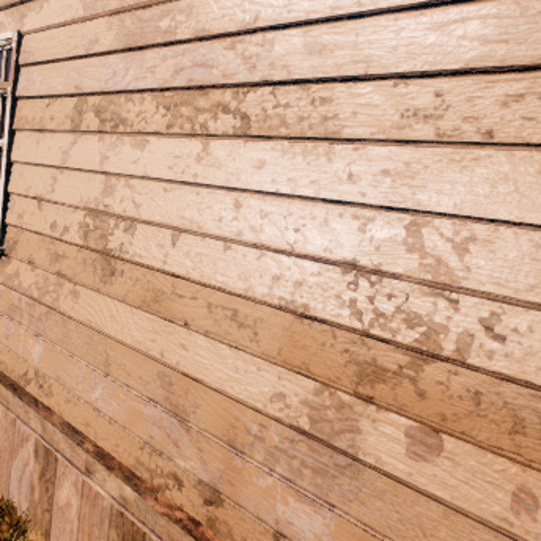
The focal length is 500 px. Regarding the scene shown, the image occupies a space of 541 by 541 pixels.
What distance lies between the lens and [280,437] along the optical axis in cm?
202

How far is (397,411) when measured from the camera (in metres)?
1.74

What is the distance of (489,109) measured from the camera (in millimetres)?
1532

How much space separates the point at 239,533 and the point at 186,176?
1509mm

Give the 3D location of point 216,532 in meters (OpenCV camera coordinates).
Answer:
(-0.25, 1.10, 2.23)

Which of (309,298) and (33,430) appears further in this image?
(33,430)

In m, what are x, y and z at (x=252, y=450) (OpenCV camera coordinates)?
(-0.09, 0.71, 2.09)

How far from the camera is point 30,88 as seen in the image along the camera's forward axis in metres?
2.97

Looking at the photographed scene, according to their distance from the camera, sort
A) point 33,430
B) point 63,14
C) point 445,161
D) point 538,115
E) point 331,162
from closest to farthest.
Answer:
1. point 538,115
2. point 445,161
3. point 331,162
4. point 63,14
5. point 33,430

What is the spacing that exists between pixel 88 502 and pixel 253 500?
1.39m

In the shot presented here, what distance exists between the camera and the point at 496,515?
161cm

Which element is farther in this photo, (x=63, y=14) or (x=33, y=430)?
(x=33, y=430)

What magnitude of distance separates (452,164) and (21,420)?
110 inches

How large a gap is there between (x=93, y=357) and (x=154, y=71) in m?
1.55

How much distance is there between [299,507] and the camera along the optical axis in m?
1.99

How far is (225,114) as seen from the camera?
2.08 meters

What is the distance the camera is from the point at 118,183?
2514 mm

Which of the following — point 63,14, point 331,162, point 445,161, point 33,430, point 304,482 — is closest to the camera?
point 445,161

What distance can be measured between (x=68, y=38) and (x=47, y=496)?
2895 mm

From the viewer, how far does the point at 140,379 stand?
8.10 ft

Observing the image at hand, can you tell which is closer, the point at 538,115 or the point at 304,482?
the point at 538,115

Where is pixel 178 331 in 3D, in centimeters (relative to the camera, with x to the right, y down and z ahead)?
(-43, 27, 231)

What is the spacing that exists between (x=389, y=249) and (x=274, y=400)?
0.74 meters
